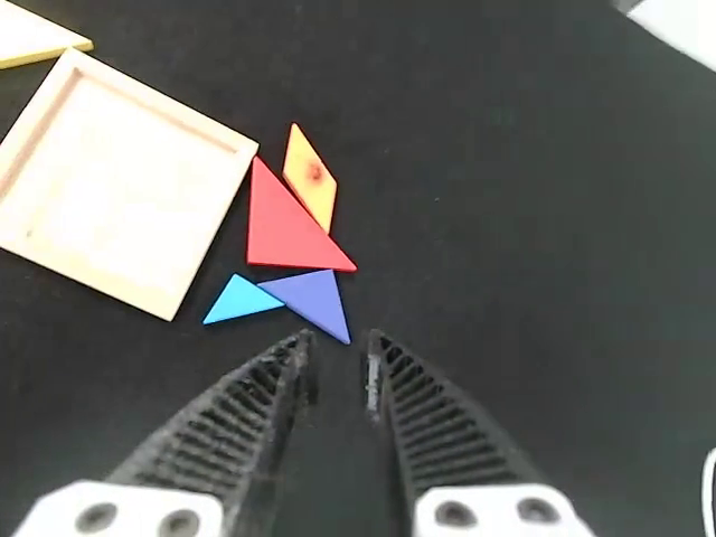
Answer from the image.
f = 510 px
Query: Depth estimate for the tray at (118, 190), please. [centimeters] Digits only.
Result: 28.7
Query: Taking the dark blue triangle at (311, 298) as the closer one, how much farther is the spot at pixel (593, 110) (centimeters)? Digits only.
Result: 9.3
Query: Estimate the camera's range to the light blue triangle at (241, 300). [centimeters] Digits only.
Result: 29.6
